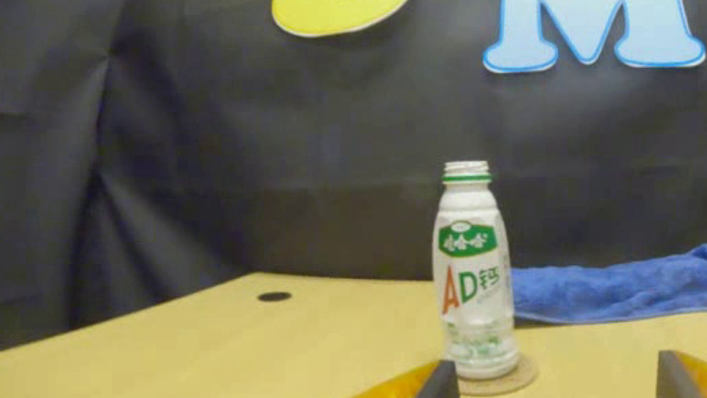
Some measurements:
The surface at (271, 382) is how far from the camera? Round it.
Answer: 0.41 metres
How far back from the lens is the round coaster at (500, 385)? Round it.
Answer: 0.34 metres
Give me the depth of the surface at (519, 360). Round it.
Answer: 0.38 metres
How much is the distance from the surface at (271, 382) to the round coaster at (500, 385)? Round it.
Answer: 0.23 metres
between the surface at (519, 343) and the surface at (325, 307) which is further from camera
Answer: The surface at (325, 307)
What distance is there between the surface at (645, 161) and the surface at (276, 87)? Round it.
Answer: 0.67 metres
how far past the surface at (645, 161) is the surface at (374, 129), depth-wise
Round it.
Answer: 0.17 metres
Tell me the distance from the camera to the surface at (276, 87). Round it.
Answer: 0.80 metres
